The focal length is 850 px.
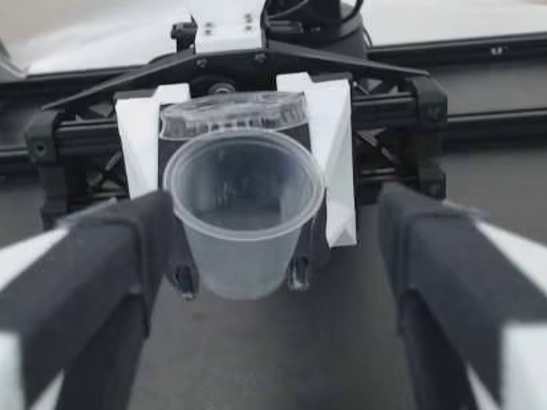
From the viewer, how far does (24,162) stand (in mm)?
726

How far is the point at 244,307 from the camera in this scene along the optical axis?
1.773 ft

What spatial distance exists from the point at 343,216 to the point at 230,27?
0.319ft

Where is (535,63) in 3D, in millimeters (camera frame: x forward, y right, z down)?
(814, 250, -136)

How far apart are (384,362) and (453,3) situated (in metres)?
0.564

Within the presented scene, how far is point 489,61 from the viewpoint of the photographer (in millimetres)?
815

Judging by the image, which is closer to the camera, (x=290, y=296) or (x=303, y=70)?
(x=303, y=70)

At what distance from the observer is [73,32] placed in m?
0.912

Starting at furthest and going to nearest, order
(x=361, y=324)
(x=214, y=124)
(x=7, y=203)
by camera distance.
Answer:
(x=7, y=203), (x=361, y=324), (x=214, y=124)

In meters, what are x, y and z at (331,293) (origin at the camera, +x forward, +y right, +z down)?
(0.546, 0.037, 0.057)

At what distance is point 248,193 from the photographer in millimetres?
249

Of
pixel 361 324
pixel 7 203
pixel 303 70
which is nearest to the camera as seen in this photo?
pixel 303 70

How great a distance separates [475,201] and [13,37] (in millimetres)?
536

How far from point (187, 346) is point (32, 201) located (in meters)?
0.243

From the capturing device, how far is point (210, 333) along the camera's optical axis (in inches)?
20.51

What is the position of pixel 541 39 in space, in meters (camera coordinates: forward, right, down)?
(0.807, 0.253, -0.157)

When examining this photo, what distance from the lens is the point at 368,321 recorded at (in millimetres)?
517

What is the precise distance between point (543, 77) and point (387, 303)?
35.5cm

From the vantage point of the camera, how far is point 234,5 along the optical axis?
347 mm

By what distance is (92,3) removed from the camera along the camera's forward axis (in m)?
0.898

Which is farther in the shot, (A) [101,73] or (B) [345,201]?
(A) [101,73]

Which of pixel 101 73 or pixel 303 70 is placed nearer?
pixel 303 70

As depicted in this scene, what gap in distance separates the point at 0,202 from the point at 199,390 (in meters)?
0.298
